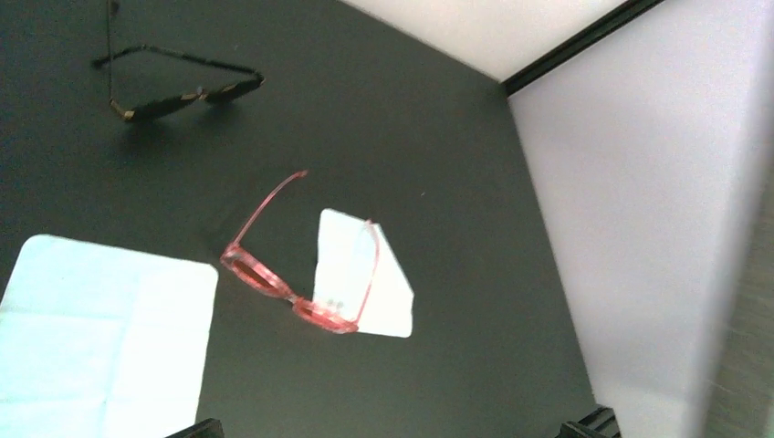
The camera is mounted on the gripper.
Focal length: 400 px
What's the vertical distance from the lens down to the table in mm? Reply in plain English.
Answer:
It's 365 mm up.
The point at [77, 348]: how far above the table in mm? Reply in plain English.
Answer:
It's 0 mm up.
